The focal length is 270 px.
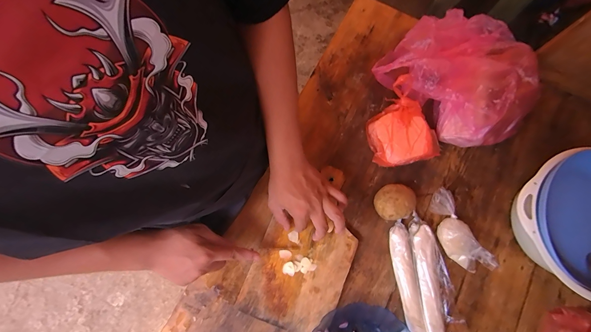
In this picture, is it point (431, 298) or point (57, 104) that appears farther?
point (431, 298)

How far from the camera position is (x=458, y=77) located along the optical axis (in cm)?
47.6

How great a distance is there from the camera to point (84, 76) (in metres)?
0.164

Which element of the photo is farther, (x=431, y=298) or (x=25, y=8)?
(x=431, y=298)

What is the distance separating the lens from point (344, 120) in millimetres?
557

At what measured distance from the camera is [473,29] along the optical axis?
1.678 ft

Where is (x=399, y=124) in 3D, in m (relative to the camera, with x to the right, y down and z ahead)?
(0.197, -0.078, 0.501)

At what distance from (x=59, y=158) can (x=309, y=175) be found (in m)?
0.309

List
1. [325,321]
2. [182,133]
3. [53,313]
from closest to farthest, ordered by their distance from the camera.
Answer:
[182,133] → [325,321] → [53,313]

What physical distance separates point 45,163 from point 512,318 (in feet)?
2.216

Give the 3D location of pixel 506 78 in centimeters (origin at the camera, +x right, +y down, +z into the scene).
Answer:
(36.4, -15.2, 45.5)

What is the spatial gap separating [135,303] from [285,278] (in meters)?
1.056

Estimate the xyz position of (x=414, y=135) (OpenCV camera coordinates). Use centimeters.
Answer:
(22.8, -5.7, 50.6)

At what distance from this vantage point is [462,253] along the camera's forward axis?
45.7 cm

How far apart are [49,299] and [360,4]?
1.603m

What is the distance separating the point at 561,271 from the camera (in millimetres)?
395

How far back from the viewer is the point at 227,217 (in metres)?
0.509

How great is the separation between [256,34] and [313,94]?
0.262m

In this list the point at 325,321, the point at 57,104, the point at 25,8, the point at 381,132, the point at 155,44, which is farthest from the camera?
the point at 381,132

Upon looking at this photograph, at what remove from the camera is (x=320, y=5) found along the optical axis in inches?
59.71

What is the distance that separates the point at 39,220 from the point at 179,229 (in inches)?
8.66

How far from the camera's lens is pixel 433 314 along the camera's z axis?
444mm

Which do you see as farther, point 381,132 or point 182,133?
point 381,132
